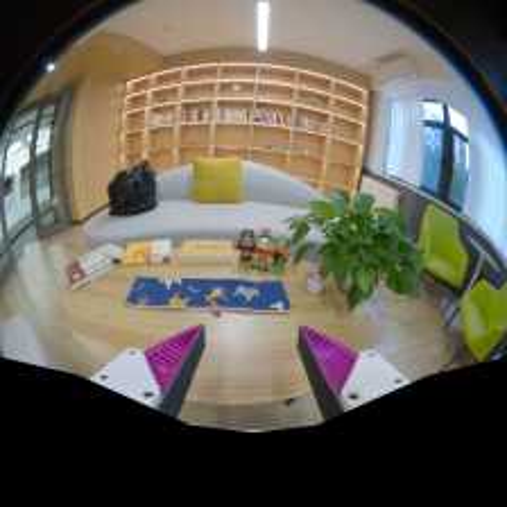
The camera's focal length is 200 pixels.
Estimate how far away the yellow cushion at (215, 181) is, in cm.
154.3
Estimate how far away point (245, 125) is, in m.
2.445
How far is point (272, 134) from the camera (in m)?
2.529
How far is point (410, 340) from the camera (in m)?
0.437
